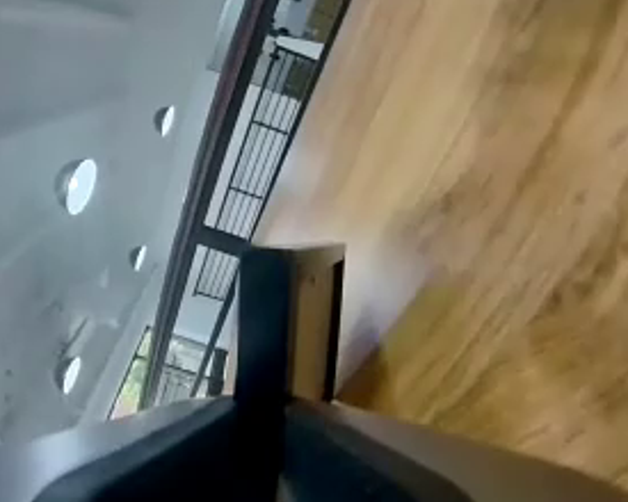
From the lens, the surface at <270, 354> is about 10.3 centimeters away.
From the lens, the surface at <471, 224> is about 17.1 centimeters away.
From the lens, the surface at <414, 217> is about 22.4 centimeters away.
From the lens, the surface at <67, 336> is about 411.1 centimeters away.
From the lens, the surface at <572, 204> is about 11.9 centimeters away.
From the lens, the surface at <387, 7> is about 41.5 centimeters away.
